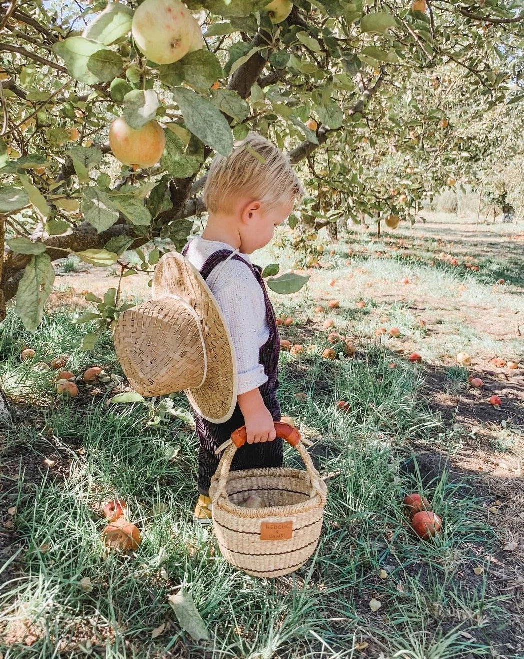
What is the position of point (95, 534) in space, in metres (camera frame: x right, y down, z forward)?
(-0.52, 0.63, 1.52)

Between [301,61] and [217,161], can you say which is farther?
[217,161]

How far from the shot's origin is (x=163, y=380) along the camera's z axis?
1219mm

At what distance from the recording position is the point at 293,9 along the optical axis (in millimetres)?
1153

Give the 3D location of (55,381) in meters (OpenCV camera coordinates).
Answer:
(-0.98, 0.25, 2.33)

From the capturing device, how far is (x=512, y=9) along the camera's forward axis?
1.73m

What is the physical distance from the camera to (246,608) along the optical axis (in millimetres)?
1442

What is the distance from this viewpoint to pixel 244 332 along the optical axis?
1362 millimetres

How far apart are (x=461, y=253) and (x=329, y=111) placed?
898 cm

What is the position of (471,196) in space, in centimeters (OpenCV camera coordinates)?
(1157, -733, 2717)

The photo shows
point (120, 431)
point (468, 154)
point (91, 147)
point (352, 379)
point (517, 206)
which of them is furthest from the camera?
point (517, 206)

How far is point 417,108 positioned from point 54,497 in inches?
102

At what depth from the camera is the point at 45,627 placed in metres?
1.25

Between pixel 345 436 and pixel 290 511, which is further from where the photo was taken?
pixel 345 436

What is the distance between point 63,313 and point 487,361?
115 inches

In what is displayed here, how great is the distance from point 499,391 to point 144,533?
7.70ft

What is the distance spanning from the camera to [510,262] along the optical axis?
841cm

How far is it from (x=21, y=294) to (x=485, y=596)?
5.39 feet

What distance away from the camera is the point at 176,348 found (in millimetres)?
1233

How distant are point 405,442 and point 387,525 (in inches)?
21.1

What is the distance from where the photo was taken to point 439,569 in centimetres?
166

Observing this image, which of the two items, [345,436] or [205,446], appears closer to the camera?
[205,446]

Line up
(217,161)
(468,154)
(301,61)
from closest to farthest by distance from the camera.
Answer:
1. (301,61)
2. (217,161)
3. (468,154)
